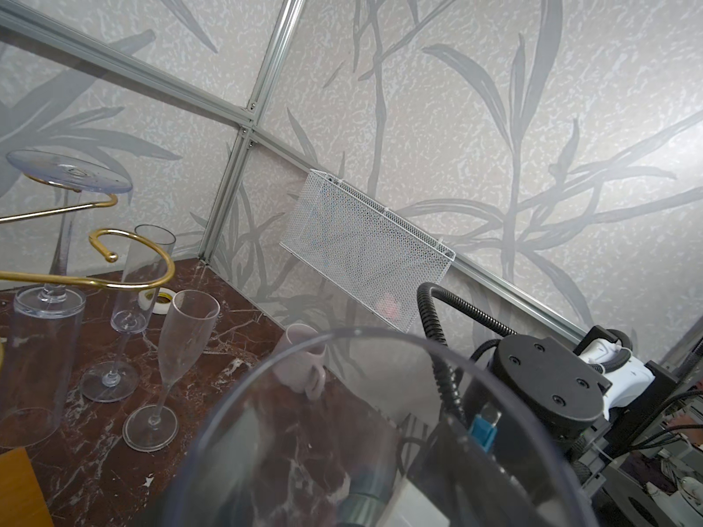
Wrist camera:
How far does the camera sit from pixel (x=66, y=449), in cm?
=> 35 cm, roughly.
Estimate the true distance between pixel (x=170, y=120) and pixel (x=520, y=498). Measure in cm.
=> I'd say 76 cm.
How far does the camera sit from pixel (x=188, y=44), in cm?
=> I'd estimate 56 cm.
Does the gap between the lens and pixel (x=520, y=498) exceed 8.1 cm? (Y/N)
=> Y.
which is deeper pixel (x=174, y=79) or pixel (x=326, y=211)
=> Pixel (x=326, y=211) lies farther out.
Say the depth of pixel (x=678, y=124). Measure in cm.
=> I'd estimate 52 cm.
How far away from the viewer does pixel (x=170, y=120) sit, in cm?
=> Approximately 61 cm.
